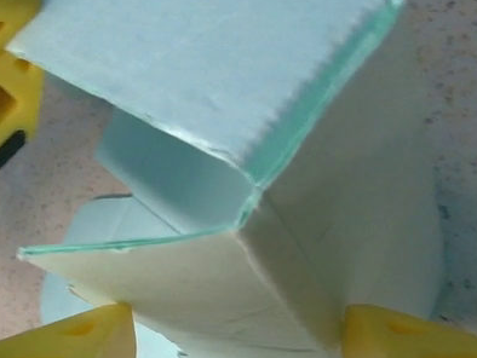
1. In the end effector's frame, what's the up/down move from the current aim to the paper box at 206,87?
4.7 cm up
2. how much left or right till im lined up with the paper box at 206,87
0.5 cm left
